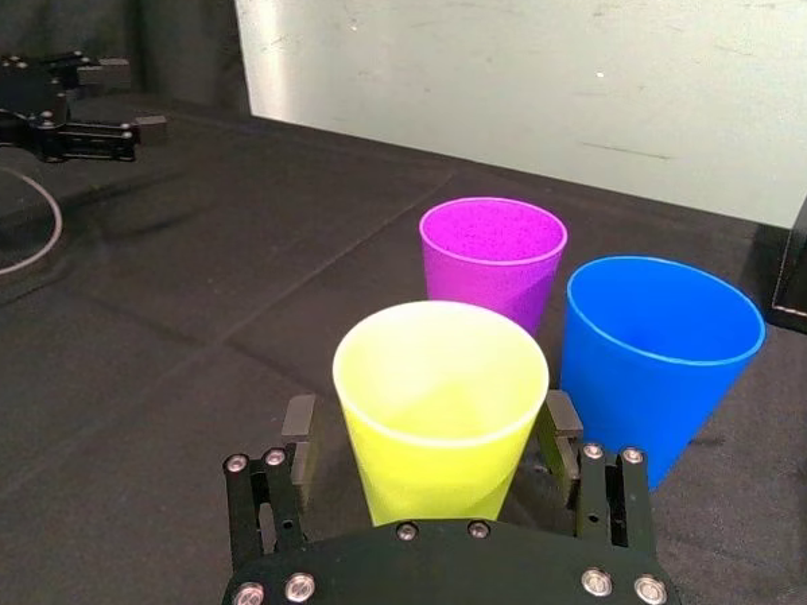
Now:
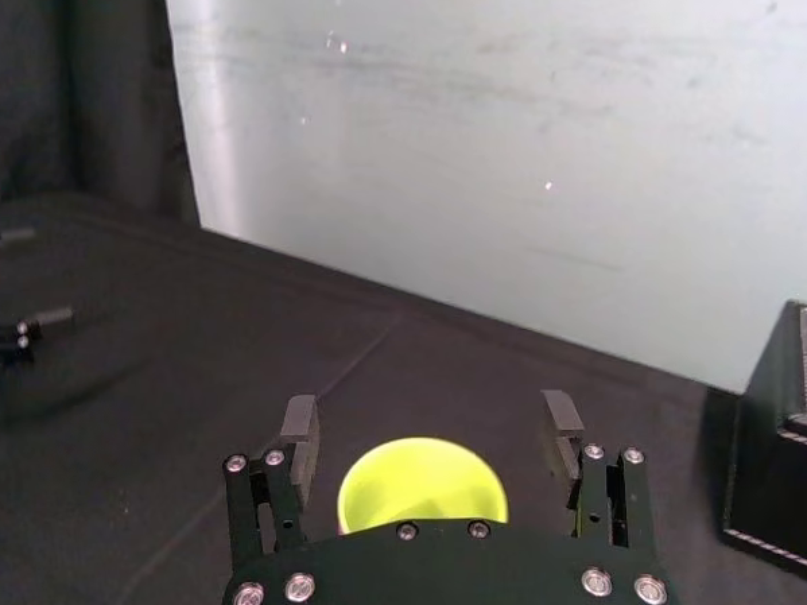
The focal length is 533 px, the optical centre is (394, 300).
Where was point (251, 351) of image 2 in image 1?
[315, 196]
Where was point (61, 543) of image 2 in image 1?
[162, 308]
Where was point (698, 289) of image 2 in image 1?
[751, 172]
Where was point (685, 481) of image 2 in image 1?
[730, 283]
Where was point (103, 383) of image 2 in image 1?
[184, 215]
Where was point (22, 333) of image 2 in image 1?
[126, 129]
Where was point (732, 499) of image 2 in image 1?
[776, 283]
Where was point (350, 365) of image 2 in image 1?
[409, 205]
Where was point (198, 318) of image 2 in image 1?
[265, 175]
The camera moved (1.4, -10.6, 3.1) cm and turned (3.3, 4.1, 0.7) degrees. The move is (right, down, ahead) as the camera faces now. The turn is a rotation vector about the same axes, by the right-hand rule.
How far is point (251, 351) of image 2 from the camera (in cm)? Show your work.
In image 1: (315, 196)
Lens distortion: small
With the camera's turn undone = (315, 196) rotated by (-3.3, -4.1, -0.7) degrees = (275, 228)
Disparity in y = 228 - 351 = -123 px
Pixels from centre = 228 - 300 = -72 px
Depth = (focal length × move down - pixels from centre × move ahead) / disparity = (533 × (-10.6) - (-72) × 3.1) / (-123) = (-5649.8 - (-223.2)) / (-123) = -5426.6 / (-123) = 44.1 cm
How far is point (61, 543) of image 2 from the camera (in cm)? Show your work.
In image 1: (162, 308)
Lens distortion: small
With the camera's turn undone = (162, 308) rotated by (-3.3, -4.1, -0.7) degrees = (115, 343)
Disparity in y = 343 - 543 = -200 px
Pixels from centre = 343 - 300 = 43 px
Depth = (focal length × move down - pixels from centre × move ahead) / disparity = (533 × (-10.6) - 43 × 3.1) / (-200) = (-5649.8 - 133.3) / (-200) = -5783.1 / (-200) = 28.9 cm
